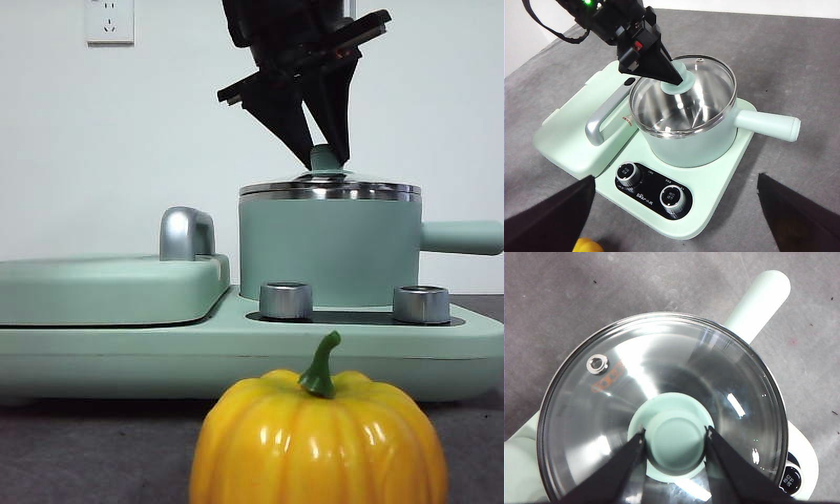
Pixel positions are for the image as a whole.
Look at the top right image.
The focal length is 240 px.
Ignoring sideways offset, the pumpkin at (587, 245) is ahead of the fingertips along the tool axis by 0.146 m.
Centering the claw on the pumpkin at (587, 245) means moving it 0.125 m left and 0.205 m down.
